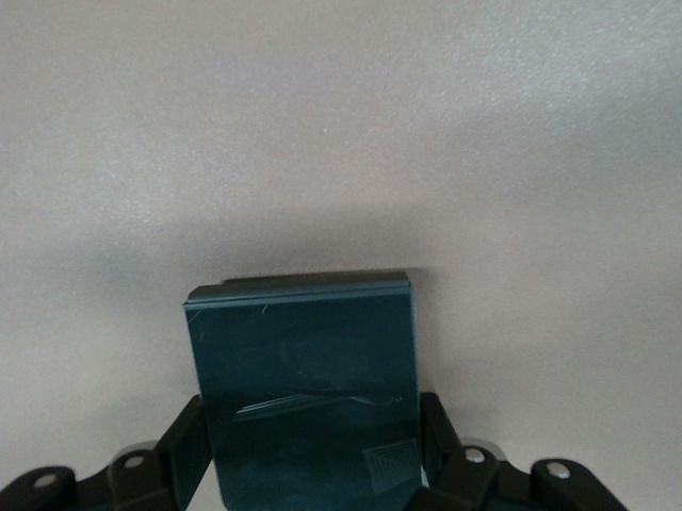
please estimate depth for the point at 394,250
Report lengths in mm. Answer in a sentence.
The distance between the lens and the point at 394,250 is 138 millimeters.
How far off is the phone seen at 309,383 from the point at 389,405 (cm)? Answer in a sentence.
The vector from the point at 389,405 to the phone seen at 309,383 has a length of 2.6 centimeters.
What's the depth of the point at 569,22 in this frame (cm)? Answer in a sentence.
In camera coordinates, the point at 569,22 has a depth of 11.9 centimeters.
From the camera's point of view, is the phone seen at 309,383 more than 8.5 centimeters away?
yes
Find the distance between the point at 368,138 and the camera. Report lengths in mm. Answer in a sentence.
From where the picture was taken, the point at 368,138 is about 131 millimeters away.
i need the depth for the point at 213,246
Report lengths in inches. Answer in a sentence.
Measured from the camera, the point at 213,246 is 5.7 inches away.
